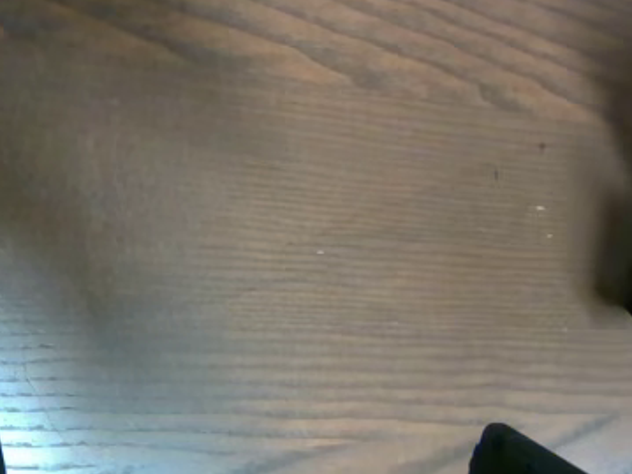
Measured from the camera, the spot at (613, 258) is 382 millimetres away.
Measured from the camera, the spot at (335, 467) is 294 millimetres away.
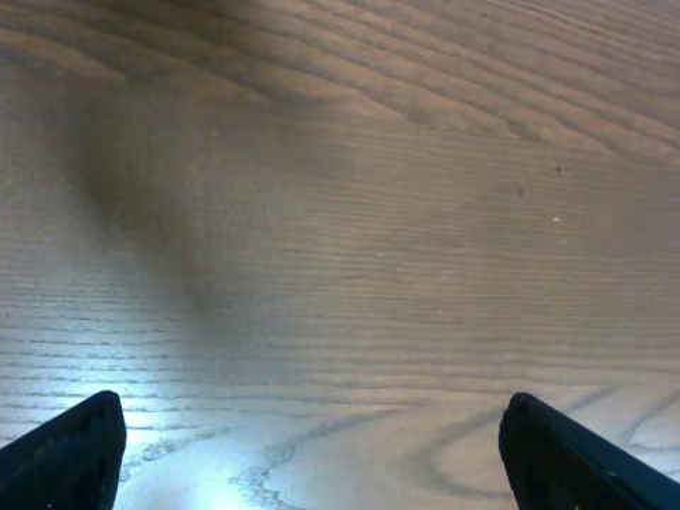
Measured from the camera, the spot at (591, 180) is 353 millimetres away.
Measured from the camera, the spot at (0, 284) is 206 millimetres away.
